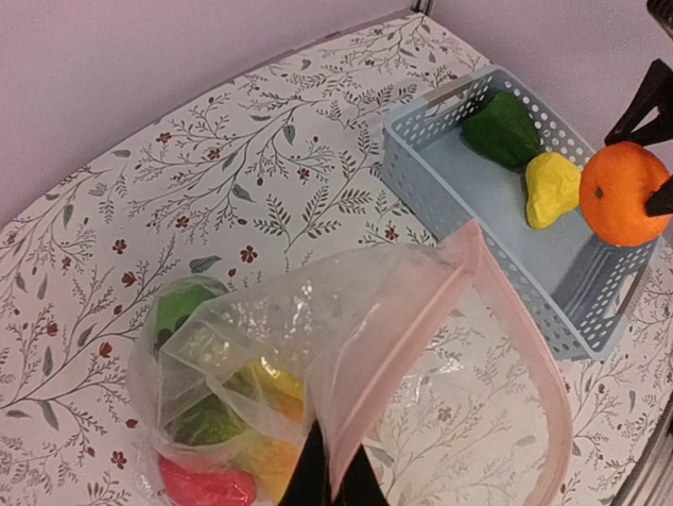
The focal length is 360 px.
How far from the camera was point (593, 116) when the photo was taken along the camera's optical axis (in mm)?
457

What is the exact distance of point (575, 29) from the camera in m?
0.393

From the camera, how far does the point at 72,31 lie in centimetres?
24.7

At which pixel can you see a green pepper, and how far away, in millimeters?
(503, 128), 358 millimeters

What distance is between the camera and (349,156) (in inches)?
15.57

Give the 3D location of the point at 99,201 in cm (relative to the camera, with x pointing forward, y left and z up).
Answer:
(35.0, 27.0, 5.8)

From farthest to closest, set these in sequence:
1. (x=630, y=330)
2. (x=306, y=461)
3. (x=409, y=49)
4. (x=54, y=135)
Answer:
(x=409, y=49)
(x=630, y=330)
(x=54, y=135)
(x=306, y=461)

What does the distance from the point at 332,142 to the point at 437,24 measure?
35.7 centimetres

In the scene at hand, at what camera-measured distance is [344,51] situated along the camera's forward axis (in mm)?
474

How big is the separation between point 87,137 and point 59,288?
0.188 metres

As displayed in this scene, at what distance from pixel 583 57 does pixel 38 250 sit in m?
0.789

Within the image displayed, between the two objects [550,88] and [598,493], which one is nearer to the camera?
[598,493]

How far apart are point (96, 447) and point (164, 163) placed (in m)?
0.310

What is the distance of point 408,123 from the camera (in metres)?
0.337

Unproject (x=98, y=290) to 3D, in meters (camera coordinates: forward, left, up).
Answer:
(0.312, 0.241, -0.039)

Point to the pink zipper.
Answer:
(527,349)

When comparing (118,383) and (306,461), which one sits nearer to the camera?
(306,461)

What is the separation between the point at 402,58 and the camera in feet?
1.573

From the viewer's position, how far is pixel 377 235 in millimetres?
360
